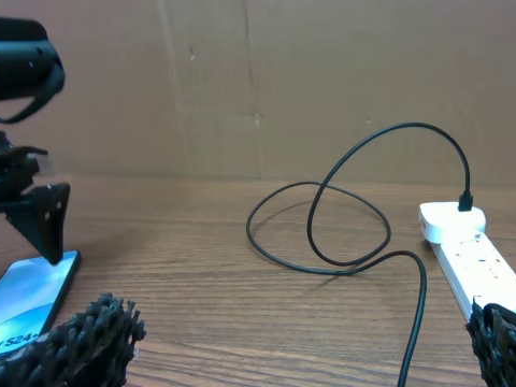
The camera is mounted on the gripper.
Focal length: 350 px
Prompt: Suppose I mirror this picture across its horizontal axis. Would the power strip at column 483, row 280 then appear on the right or left?
Response: right

Prompt: After mirroring the image horizontally, which of the two has the larger x coordinate, the phone at column 13, row 317 or the power strip at column 483, row 280?
Response: the phone

Prompt: If a perception system reported the phone at column 13, row 317's side relative to the gripper in the camera view with left and right swapped by a bug, which side would it report, left or right?
Response: right

